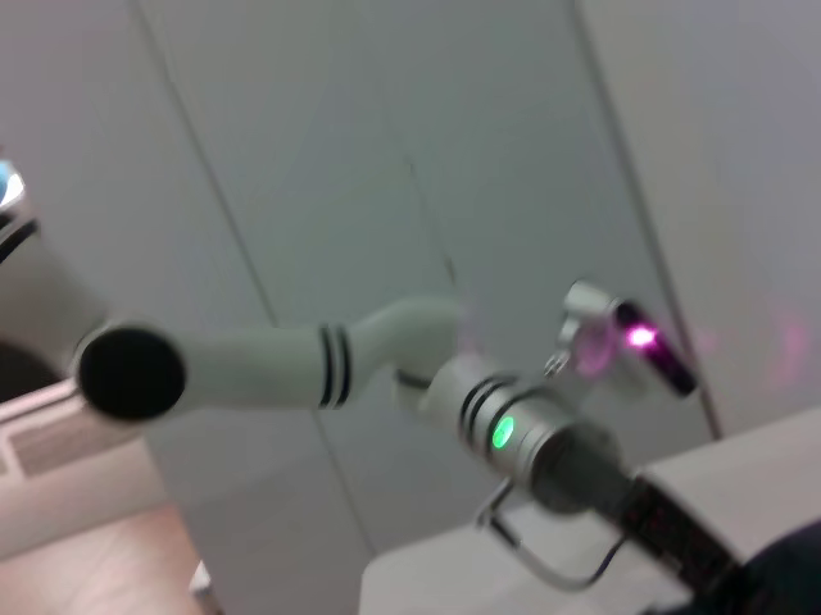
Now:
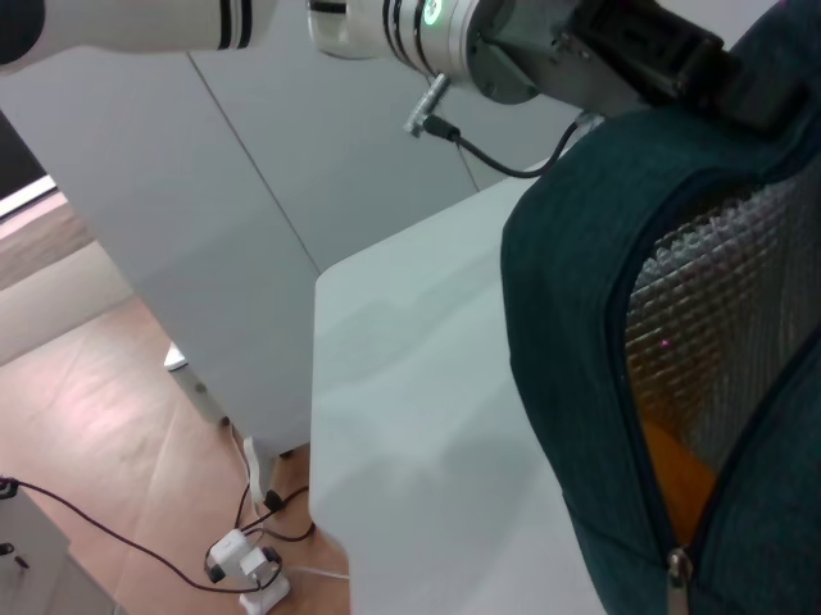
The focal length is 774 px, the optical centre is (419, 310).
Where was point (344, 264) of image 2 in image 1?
[394, 554]
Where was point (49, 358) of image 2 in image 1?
[76, 552]
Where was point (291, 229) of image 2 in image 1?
[341, 474]
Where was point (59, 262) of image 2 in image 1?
[107, 450]
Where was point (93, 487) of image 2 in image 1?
out of view
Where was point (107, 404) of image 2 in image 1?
[122, 613]
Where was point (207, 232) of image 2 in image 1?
[261, 467]
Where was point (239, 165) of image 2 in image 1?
[303, 408]
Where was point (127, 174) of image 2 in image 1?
[199, 405]
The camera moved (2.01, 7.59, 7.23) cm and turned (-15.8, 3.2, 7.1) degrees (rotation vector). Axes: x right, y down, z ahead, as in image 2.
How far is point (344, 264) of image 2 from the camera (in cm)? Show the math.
Match in image 1: (394, 554)
Lens distortion: small
Corrected for the turn = (394, 554) rotated by (15.8, -3.2, -7.1) degrees = (369, 337)
Parallax in y = 337 − 264 = 73 px
Pixels from centre = 337 − 310 = 27 px
Depth = (focal length × move down − pixels from centre × move ahead) ÷ parallax = (774 × 7.59 − 27 × 7.23) ÷ 73 = (5874.66 − 195.21) ÷ 73 = 5679.45 ÷ 73 = 77.8 cm
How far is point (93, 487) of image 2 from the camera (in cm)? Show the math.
Match in image 1: out of view, so can't triangulate
Depth by eye ≈ 236.2 cm
